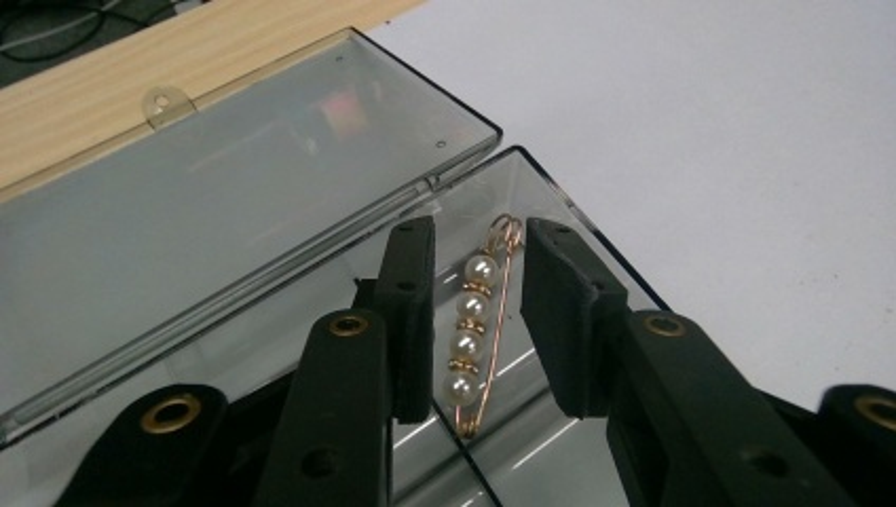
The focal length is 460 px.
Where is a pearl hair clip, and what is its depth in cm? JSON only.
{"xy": [461, 387], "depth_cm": 14.4}
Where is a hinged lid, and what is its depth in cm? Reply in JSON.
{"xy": [146, 243], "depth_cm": 17.5}
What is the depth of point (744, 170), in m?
0.180
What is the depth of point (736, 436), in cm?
5.2
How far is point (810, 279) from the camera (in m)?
0.161
